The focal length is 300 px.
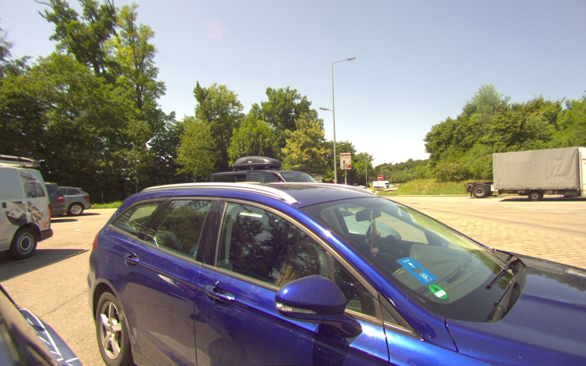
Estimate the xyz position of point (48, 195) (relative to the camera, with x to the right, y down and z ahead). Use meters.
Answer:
(-5.61, 0.31, 7.11)

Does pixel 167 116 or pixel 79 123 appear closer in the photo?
pixel 79 123

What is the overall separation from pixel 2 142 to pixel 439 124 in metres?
53.4

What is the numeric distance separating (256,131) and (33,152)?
2034 centimetres

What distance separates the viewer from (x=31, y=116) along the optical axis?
22855 millimetres

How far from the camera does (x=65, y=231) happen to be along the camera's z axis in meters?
10.7

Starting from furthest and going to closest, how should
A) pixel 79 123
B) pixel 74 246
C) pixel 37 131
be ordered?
pixel 79 123
pixel 37 131
pixel 74 246

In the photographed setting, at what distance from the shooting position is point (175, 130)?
1651 inches

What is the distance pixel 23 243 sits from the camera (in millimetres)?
6424

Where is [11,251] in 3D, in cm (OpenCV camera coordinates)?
(-553, 135, 607)

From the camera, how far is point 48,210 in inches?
280

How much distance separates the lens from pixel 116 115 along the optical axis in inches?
1144

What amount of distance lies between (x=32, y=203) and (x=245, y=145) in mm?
28040

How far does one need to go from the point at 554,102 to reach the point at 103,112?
57.6m

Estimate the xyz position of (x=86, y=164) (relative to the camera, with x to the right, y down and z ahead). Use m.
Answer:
(-18.61, -1.55, 28.06)

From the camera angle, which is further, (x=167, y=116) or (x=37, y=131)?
(x=167, y=116)

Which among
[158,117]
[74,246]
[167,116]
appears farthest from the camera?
[167,116]

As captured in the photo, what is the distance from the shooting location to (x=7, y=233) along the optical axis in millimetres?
5919

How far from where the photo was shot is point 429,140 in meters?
49.1

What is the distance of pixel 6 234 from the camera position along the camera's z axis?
5.94 metres

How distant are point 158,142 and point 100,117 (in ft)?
46.4

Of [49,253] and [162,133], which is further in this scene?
[162,133]

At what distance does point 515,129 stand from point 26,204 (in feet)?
138
